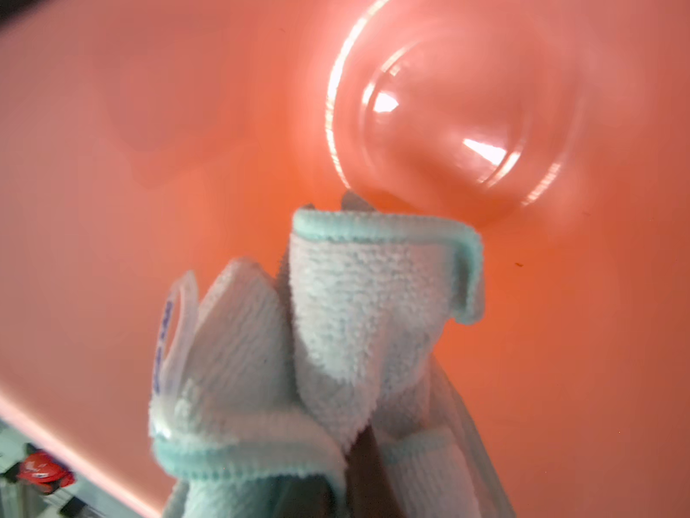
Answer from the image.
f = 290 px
camera range to the spot at (x=177, y=402)	0.061 m
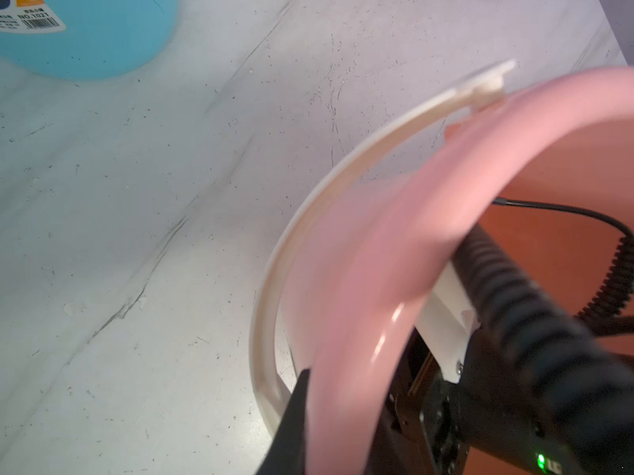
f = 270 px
camera range to the spot at (x=302, y=164)	0.282 m
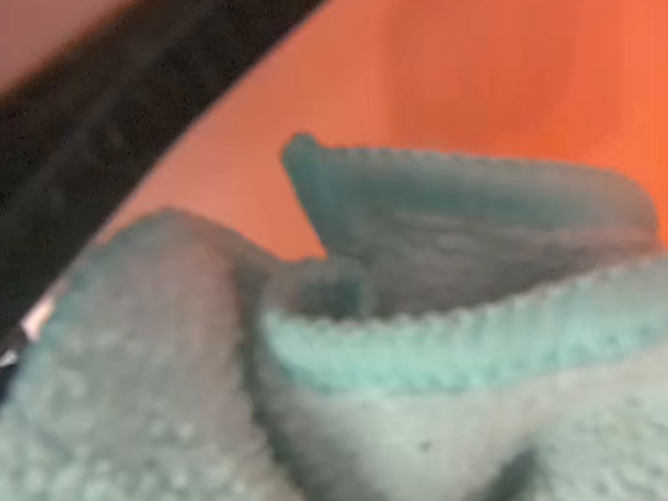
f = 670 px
camera range to the spot at (x=197, y=351)	0.076 m
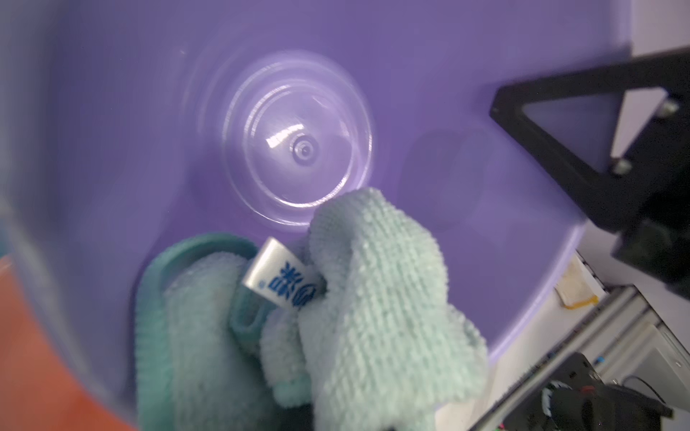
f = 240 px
camera range to the spot at (x=262, y=281)	0.064 m
